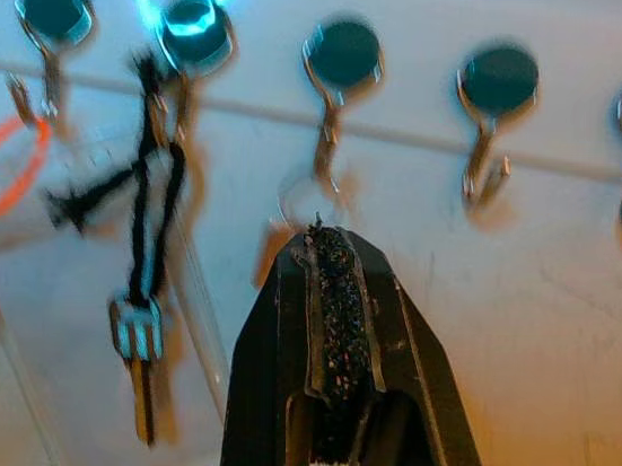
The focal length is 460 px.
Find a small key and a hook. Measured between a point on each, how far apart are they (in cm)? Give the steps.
Small key: at (134, 325), depth: about 12.8 cm
Hook: at (475, 198), depth: about 12.3 cm
Difference in the image plane: about 10.1 cm
Depth difference = 12.8 - 12.3 = 0.5 cm
Total distance = sqrt(difference in the image plane^2 + depth difference^2) = sqrt(10.1^2 + 0.5^2) = 10.1 cm
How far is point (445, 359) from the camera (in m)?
0.073
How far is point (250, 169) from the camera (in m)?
0.129
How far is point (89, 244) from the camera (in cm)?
13.0
